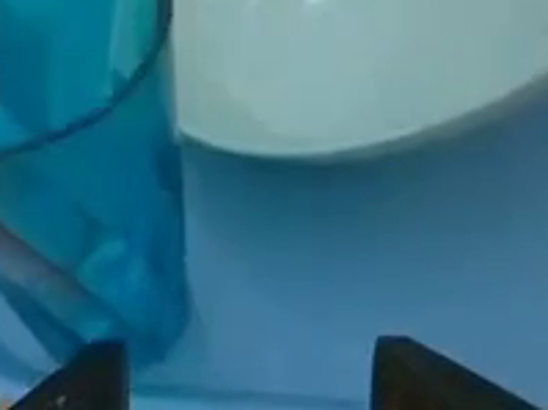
proximity winner point (521,213) vs point (53,105) = Point (53,105).
proximity winner point (464,254) vs point (103,39) = Point (103,39).
proximity winner point (238,42) vs point (130,249) = Point (130,249).
